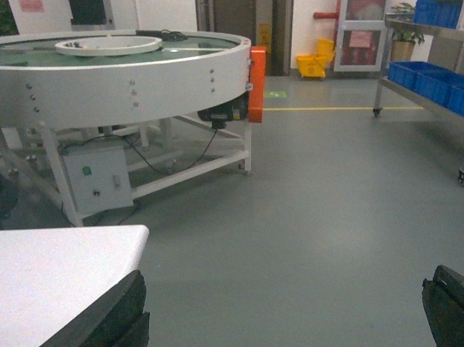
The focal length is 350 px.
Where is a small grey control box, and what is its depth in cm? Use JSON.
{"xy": [96, 169], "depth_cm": 157.3}
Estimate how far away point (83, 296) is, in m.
0.43
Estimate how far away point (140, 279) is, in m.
0.10
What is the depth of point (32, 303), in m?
0.42
